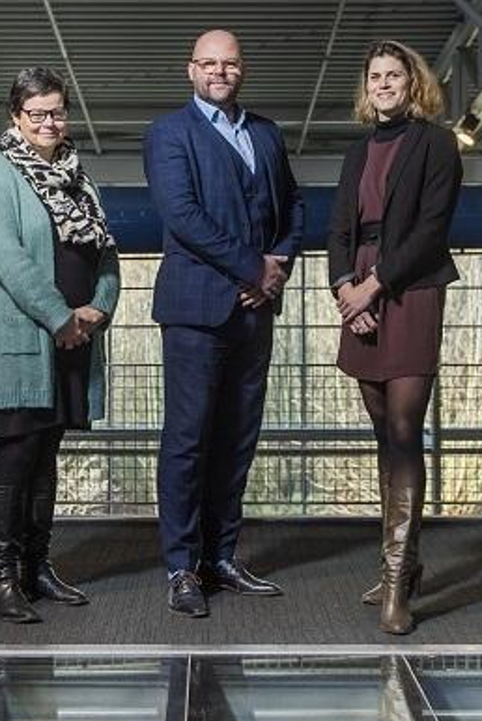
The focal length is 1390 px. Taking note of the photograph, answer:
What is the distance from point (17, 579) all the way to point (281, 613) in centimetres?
64

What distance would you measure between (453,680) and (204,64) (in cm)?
161

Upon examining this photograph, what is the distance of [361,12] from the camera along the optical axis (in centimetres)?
851

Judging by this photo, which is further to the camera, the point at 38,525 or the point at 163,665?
the point at 38,525

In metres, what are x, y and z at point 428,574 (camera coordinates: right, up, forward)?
(0.53, -0.61, 3.97)

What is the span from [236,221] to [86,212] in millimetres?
394

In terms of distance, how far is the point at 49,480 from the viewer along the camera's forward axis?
3554 millimetres

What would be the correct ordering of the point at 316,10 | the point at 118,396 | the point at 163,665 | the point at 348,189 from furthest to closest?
the point at 118,396 → the point at 316,10 → the point at 348,189 → the point at 163,665

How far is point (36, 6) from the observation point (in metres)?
8.34

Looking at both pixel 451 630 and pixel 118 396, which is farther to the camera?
pixel 118 396

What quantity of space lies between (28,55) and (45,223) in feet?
21.0

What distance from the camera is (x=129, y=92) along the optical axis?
10671 mm

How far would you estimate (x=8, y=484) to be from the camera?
3.34 metres

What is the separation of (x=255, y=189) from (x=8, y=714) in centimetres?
159

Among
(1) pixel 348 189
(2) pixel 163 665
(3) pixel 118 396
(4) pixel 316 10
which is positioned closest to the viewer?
(2) pixel 163 665

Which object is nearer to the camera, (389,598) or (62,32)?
(389,598)

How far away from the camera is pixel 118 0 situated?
27.0ft

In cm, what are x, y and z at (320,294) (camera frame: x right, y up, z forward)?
(79, 66, 1394)

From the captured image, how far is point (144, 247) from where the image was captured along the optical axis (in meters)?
7.74

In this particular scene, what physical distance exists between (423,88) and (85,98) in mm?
7870

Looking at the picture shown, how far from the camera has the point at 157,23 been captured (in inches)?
344

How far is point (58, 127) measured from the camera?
3.46 meters

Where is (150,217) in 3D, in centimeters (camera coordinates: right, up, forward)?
(-51, 80, 774)
